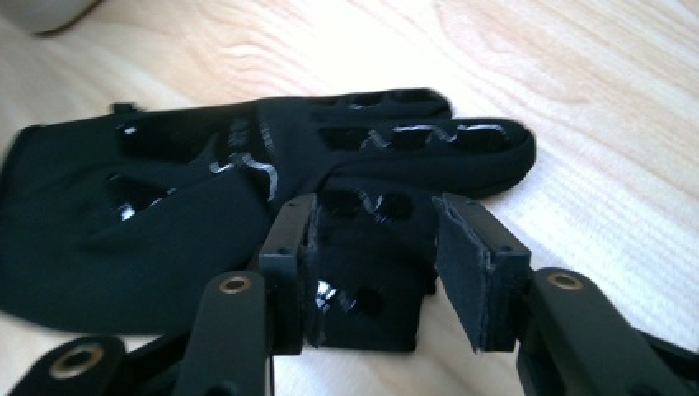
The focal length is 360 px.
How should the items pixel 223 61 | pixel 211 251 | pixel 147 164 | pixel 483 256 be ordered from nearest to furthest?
pixel 483 256 → pixel 211 251 → pixel 147 164 → pixel 223 61

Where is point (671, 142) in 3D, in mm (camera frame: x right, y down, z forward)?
(117, -20, 128)

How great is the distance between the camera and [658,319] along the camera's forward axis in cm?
11.3

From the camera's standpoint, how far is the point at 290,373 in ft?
0.414

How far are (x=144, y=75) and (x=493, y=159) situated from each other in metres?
0.170

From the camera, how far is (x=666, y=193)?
124 millimetres

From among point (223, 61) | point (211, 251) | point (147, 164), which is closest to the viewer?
point (211, 251)

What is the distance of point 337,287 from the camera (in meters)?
0.099

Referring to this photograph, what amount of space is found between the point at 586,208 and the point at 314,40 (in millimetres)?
133

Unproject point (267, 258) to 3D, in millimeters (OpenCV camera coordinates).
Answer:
(-16, 12, 70)

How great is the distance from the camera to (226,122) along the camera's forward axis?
0.139 m

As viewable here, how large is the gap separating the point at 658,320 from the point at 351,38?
157 mm

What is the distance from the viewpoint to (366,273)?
101 millimetres

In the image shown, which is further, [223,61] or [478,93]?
[223,61]

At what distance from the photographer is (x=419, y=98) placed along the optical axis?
13.7 cm

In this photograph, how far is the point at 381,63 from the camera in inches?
6.18

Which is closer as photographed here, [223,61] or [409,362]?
[409,362]

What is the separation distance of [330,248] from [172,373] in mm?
55

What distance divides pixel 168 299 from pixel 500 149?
11.7cm

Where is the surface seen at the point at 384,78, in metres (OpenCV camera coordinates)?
(0.016, -0.052, 0.154)

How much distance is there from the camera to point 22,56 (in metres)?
0.198

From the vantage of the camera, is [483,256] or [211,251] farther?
[211,251]

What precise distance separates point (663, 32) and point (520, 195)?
9.0cm
